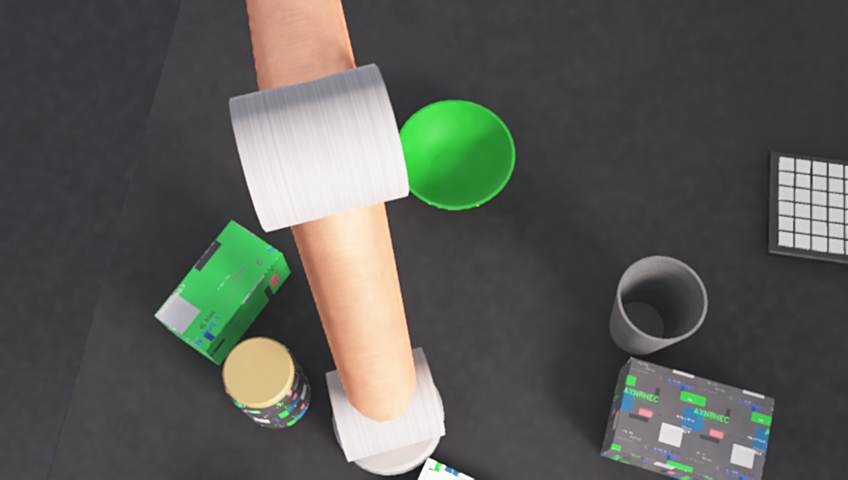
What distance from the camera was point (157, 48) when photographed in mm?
2227

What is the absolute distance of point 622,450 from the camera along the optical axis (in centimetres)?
90.6

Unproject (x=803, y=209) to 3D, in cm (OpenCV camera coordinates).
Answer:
(43.8, -3.5, 104.2)

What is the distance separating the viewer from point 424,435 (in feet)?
2.816

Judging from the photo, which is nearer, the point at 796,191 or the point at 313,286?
the point at 313,286

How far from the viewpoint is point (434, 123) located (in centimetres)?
107.4

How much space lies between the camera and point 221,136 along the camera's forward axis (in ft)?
3.595

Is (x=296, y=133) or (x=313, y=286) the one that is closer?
(x=296, y=133)

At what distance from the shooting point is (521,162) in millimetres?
1083

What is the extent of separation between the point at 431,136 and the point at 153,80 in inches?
52.20

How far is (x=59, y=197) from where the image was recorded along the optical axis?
208.9cm

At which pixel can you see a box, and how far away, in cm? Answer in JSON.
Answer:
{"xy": [224, 292], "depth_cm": 95.5}

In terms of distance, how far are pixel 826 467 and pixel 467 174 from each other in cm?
50.6

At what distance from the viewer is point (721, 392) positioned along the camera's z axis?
0.926 m

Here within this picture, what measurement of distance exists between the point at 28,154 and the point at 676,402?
1732mm

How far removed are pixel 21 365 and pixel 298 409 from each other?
1257 millimetres

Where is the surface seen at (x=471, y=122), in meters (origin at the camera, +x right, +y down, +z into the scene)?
(0.056, -0.140, 1.074)

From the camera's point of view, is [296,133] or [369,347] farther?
[369,347]

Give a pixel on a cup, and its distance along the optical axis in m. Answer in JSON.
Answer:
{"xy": [657, 305], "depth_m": 1.005}
